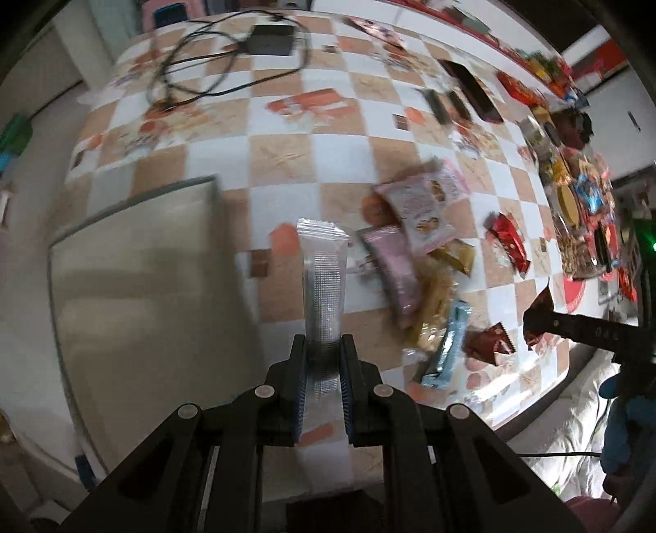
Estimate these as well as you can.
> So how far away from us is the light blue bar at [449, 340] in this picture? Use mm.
240 mm
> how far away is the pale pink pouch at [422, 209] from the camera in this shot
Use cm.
23.7 cm
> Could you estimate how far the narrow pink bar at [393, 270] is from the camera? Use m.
0.242 m
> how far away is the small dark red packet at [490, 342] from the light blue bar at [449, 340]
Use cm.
5.8 cm
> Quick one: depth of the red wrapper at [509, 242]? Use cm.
27.4 cm
